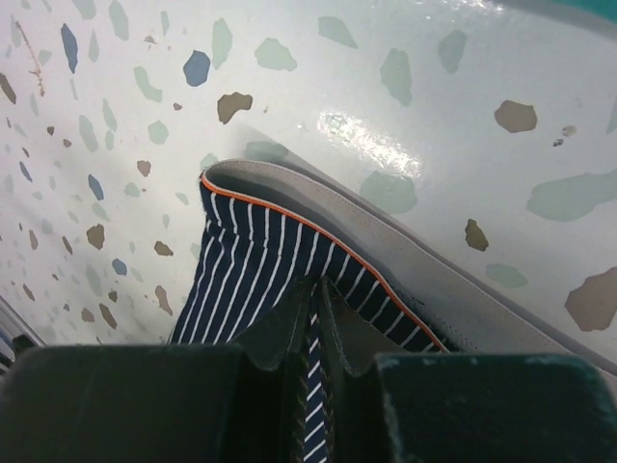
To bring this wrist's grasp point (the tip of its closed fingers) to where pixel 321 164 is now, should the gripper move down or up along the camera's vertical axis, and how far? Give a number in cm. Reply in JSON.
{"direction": "up", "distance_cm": 4.4}

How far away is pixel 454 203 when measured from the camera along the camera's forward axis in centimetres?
11.5

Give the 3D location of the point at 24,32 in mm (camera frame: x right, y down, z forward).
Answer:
(-157, -111, 203)

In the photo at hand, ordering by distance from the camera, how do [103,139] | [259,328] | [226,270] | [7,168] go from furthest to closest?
[7,168], [103,139], [226,270], [259,328]

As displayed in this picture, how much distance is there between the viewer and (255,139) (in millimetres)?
146

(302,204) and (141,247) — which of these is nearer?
(302,204)

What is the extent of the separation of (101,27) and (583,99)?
0.625 ft

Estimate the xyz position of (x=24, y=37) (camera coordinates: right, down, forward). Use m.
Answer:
(-0.159, -0.109, 0.204)

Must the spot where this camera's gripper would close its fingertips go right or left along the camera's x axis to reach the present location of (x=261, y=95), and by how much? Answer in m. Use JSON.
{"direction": "left", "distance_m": 0.018}

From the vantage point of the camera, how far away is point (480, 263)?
0.384 feet

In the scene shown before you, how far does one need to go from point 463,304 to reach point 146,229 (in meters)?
0.166

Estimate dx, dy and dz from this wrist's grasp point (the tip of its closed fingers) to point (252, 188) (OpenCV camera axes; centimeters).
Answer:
(-2.5, -3.8, 0.4)

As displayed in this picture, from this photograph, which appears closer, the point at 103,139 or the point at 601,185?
the point at 601,185

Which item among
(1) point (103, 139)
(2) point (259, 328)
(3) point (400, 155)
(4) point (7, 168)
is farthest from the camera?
(4) point (7, 168)

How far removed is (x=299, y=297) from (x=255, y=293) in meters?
0.059

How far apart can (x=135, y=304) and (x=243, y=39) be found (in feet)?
0.599

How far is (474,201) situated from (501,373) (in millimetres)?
88

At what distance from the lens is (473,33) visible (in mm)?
97

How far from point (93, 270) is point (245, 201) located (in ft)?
0.573

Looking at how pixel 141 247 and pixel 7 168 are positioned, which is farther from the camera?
pixel 7 168

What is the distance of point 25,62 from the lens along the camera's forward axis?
0.213 metres

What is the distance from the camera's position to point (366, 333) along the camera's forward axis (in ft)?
0.288

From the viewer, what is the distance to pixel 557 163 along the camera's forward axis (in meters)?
0.097

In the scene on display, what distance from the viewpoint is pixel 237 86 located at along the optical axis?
0.142 meters

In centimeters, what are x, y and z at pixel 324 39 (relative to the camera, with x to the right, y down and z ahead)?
(0.3, -6.2, 11.8)

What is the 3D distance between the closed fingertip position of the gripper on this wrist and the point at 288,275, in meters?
0.012

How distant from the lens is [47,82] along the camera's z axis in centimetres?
20.8
